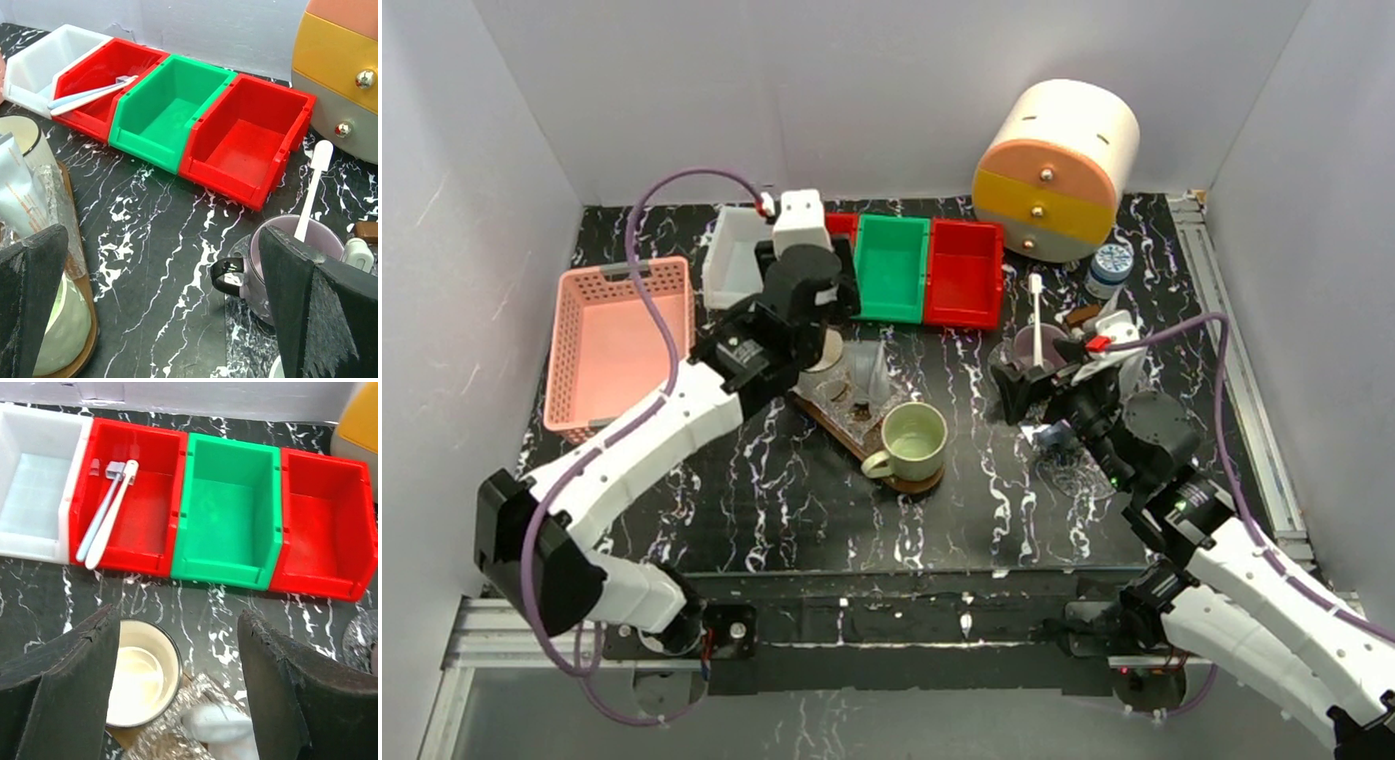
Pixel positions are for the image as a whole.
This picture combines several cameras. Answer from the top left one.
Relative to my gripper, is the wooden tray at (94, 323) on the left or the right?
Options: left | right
left
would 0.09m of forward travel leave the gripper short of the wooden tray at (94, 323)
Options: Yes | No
No
